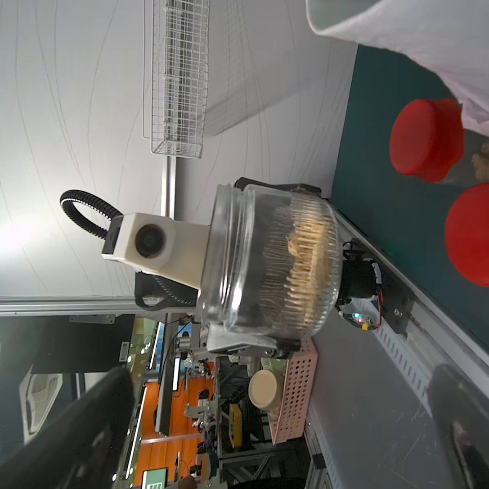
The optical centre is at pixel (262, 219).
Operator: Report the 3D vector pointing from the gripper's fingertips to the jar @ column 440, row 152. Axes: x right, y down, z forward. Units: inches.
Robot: 5.4, -3.8, 6.5
